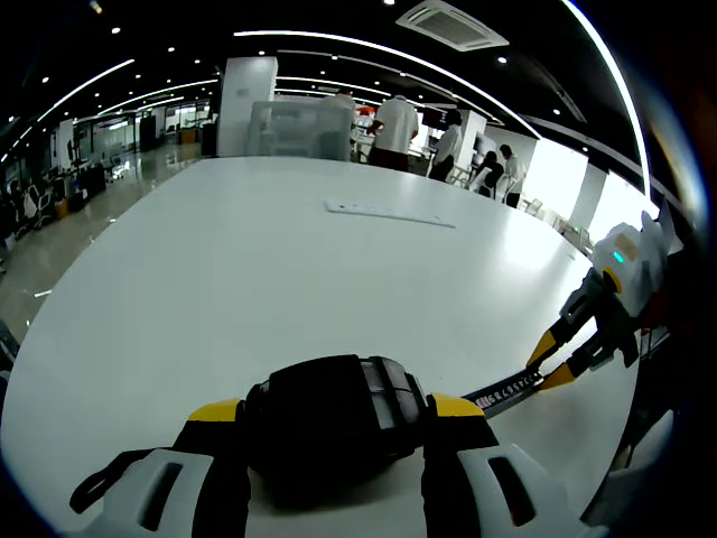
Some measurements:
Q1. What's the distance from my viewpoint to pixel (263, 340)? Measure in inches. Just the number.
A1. 7.1

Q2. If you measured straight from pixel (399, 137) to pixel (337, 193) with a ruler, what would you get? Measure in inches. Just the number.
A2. 92.3

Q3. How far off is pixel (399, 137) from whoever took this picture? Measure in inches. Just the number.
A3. 88.2

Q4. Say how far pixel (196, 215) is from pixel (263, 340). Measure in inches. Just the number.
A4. 11.4

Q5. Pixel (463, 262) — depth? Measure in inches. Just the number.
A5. 13.1

